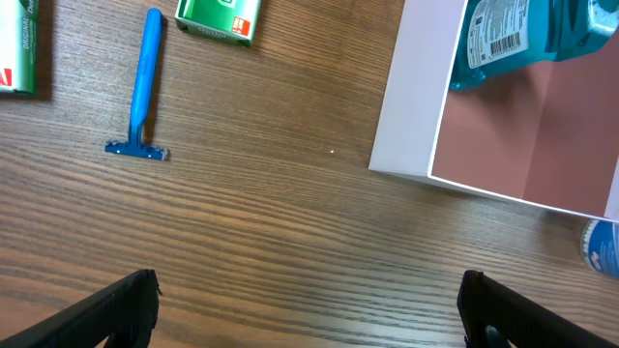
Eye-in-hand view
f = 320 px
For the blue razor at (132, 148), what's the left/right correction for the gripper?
left 13.5 centimeters

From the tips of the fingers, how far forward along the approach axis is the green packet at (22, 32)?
15.8 centimeters

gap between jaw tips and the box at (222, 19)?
21.2 centimeters

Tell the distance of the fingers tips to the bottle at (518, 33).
23.7 centimeters

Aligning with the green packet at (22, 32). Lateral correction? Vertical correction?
left 19.2 centimeters, up 6.6 centimeters

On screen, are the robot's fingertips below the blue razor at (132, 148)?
yes

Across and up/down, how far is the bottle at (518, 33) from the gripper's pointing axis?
right 14.9 centimeters, up 6.5 centimeters

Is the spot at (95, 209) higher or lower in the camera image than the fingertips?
higher

